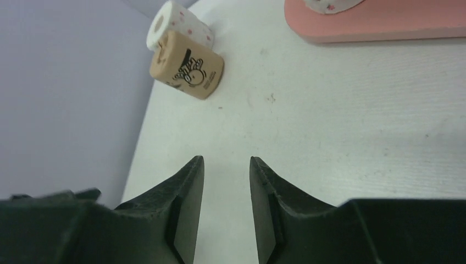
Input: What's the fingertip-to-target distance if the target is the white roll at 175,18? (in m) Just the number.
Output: 0.439
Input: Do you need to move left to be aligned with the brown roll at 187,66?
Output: yes
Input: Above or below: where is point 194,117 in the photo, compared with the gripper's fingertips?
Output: above
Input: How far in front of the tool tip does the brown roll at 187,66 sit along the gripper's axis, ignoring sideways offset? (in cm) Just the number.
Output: 29.5
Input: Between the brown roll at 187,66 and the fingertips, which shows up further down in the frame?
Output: the fingertips
